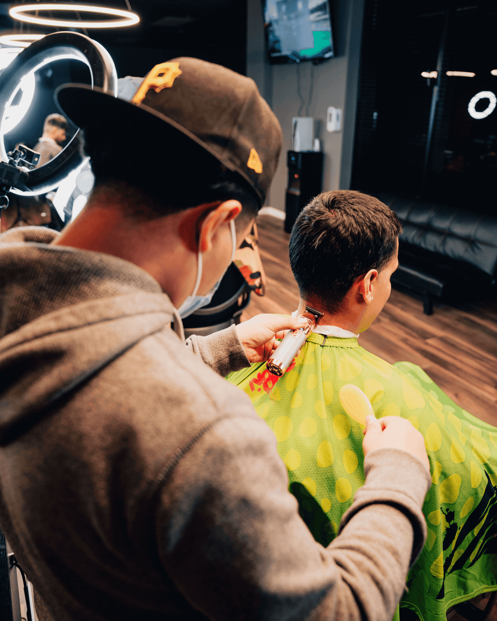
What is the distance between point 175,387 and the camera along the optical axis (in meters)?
0.46

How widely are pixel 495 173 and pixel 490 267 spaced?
952mm

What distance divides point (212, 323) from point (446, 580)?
1281 mm

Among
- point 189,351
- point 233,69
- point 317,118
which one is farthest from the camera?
point 233,69

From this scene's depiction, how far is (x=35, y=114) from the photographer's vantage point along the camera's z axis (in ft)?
4.88

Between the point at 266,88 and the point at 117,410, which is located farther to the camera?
the point at 266,88

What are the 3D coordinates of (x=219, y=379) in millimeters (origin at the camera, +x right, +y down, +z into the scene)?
(-33, 81, 500)

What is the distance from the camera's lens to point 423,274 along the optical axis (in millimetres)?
3674

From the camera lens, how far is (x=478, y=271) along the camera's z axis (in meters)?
3.75

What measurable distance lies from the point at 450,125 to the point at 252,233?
3515 millimetres

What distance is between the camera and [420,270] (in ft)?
12.2

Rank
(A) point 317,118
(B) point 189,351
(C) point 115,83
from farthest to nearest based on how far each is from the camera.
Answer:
(A) point 317,118 → (C) point 115,83 → (B) point 189,351

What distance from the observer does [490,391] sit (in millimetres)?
2721

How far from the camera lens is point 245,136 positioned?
1.95ft

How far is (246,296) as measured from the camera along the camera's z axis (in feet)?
6.95

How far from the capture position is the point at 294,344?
1.06 metres

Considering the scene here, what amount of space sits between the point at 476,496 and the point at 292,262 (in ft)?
2.62

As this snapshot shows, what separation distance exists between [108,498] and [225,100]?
1.67ft

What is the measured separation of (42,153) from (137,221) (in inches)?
38.6

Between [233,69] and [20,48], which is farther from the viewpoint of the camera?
[233,69]

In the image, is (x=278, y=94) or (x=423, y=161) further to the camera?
(x=278, y=94)

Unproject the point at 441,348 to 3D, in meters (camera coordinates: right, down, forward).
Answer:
(1.44, 0.29, 3.21)

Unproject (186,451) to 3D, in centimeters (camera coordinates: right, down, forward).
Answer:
(-6, 14, 43)
